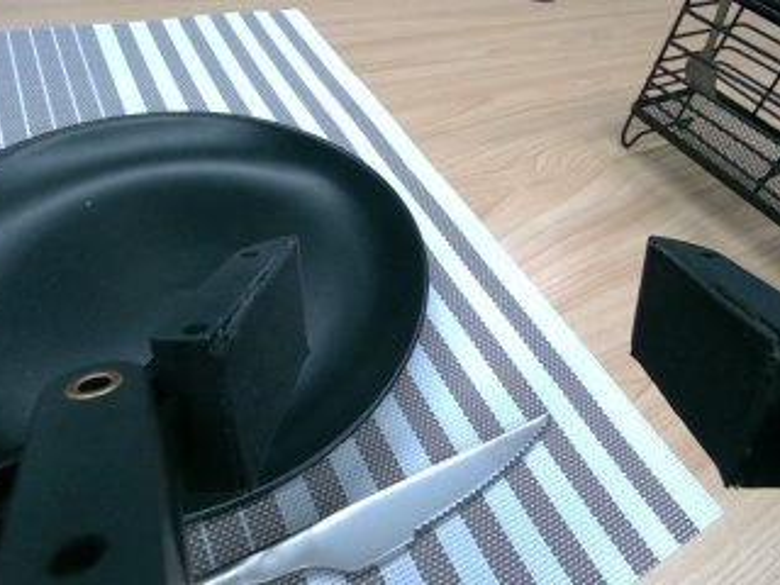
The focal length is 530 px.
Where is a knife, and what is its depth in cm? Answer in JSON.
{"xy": [396, 517], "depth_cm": 18.5}
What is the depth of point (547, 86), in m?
0.411
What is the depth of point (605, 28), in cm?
50.5
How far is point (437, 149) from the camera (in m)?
0.335
